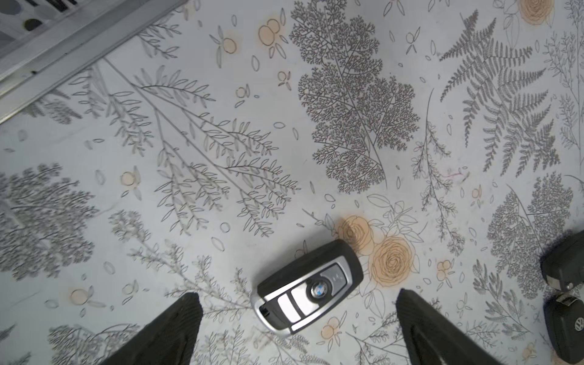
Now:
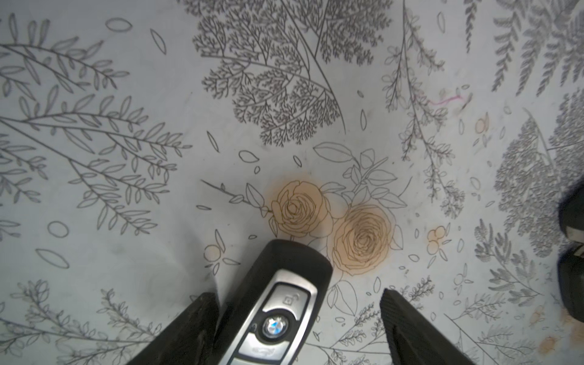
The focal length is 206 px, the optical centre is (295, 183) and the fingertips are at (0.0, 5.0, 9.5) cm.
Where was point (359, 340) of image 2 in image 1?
[384, 340]
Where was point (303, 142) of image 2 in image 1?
[361, 193]
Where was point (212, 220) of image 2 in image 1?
[303, 233]
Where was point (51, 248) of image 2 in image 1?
[219, 237]
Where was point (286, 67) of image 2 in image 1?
[357, 150]
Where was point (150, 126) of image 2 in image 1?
[282, 176]
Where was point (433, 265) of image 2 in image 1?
[441, 289]
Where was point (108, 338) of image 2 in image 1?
[231, 301]
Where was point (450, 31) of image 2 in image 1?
[455, 134]
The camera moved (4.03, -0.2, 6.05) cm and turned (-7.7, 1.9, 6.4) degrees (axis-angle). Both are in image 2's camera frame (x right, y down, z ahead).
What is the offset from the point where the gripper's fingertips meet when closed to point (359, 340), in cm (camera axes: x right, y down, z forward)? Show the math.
Match in image 1: (384, 340)
Lens distortion: small
Without the rotation = (384, 340) rotated by (7.7, -1.9, -6.4) degrees = (383, 289)
Disparity in y = 289 − 340 = -51 px
Pixels from centre = 289 − 183 = 106 px
Depth = (focal length × move down − pixels from centre × move ahead) ÷ disparity = (206 × (-0.2) − 106 × 6.05) ÷ (-51) = (-41.2 − 641.3) ÷ (-51) = -682.5 ÷ (-51) = 13.4 cm
Right of the camera ≈ 4.2 cm
Down from the camera ≈ 9.6 cm
Offset = (right, down, depth) − fingertips = (4.2, 9.6, 13.4) − (0.0, 5.0, 9.5) = (4.2, 4.6, 3.9) cm
If I closed now, would that point be between the fingertips? no
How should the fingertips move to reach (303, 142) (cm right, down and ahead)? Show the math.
Match in image 1: (361, 193)
Lens distortion: small
Without the rotation = (361, 193) rotated by (7.7, -1.9, -6.4) degrees = (353, 158)
Disparity in x = 353 − 303 = 50 px
Pixels from centre = 353 − 295 = 58 px
Depth = (focal length × move right − pixels from centre × move ahead) ÷ disparity = (206 × 4.03 − 58 × 6.05) ÷ 50 = (830.18 − 350.9) ÷ 50 = 479.28 ÷ 50 = 9.6 cm
Right of the camera = (x − centre x) × depth ÷ focal length = (303 − 295) × 9.6 ÷ 206 = 0.4 cm
Down from the camera = (y − centre y) × depth ÷ focal length = (142 − 183) × 9.6 ÷ 206 = -1.9 cm
Offset = (right, down, depth) − fingertips = (0.4, -1.9, 9.6) − (0.0, 5.0, 9.5) = (0.4, -6.9, 0.1) cm
If I closed now, would that point be between the fingertips? no
